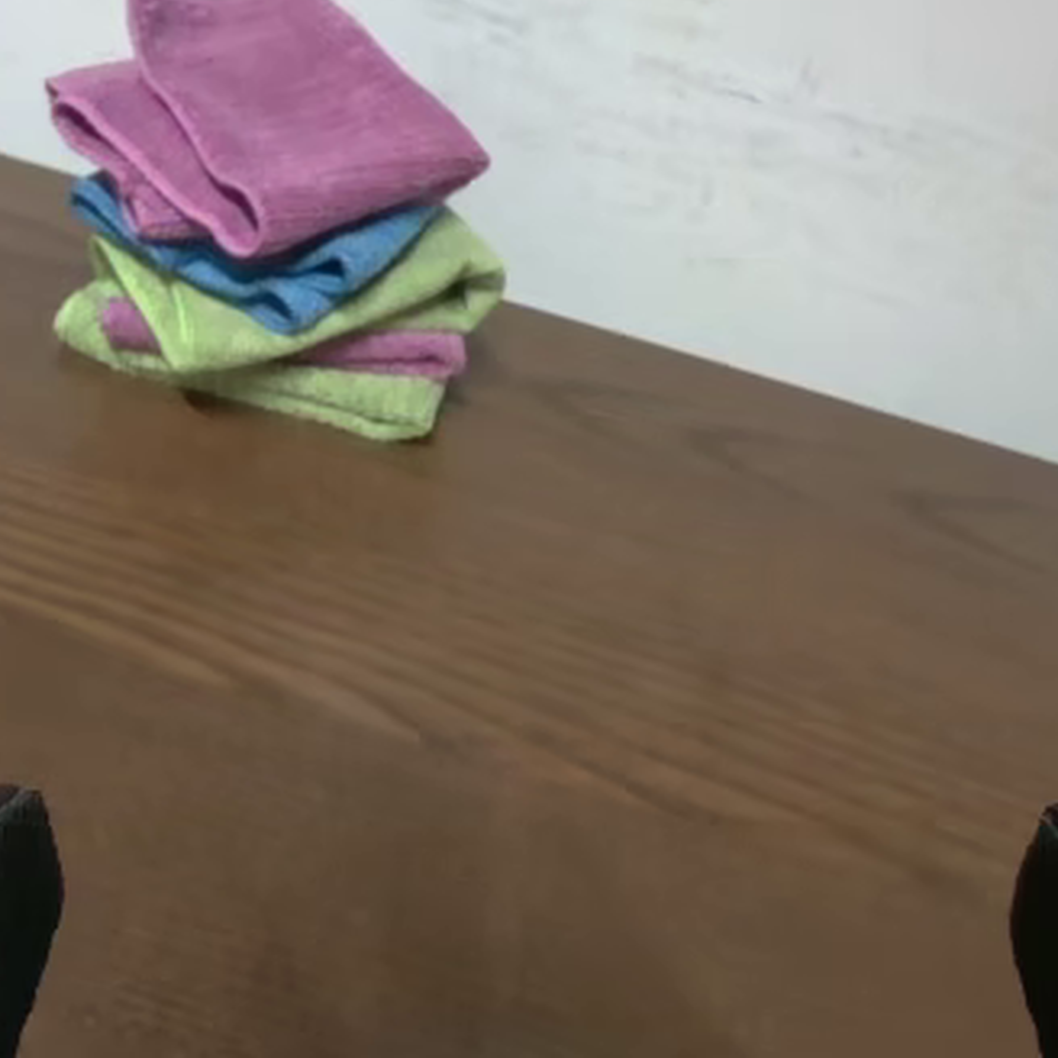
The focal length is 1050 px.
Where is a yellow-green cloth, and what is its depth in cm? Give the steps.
Position in the image: (433, 295)
Edges: (77, 350), (479, 321)
Apparent size = sqrt((479 - 77)**2 + (350 - 321)**2) = 403 px
True size ~ 17.5 cm
Depth = focal length * true size / apparent size = 1050 * 17.5 / 403 = 45.6 cm
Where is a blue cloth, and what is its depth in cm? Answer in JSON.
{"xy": [288, 285], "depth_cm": 41.8}
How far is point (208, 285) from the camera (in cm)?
41.6
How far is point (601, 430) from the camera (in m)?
0.52
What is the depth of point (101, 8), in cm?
61.6
